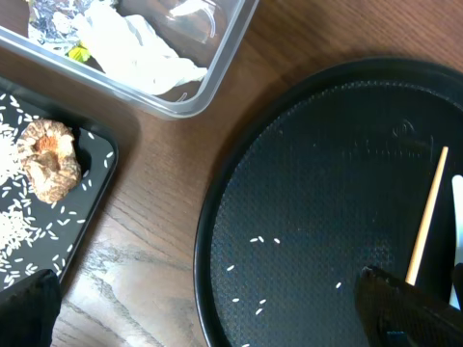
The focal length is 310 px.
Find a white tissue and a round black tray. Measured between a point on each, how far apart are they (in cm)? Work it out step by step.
White tissue: at (141, 63), depth: about 24.5 cm
Round black tray: at (320, 184), depth: about 28.5 cm
Offset across the image: about 18.3 cm
Depth offset = 28.5 - 24.5 = 4.0 cm
Total distance = sqrt(offset across the image^2 + depth offset^2) = sqrt(18.3^2 + 4.0^2) = 18.7 cm
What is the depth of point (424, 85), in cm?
29.7
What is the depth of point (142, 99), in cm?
26.7
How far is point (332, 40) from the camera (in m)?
0.29
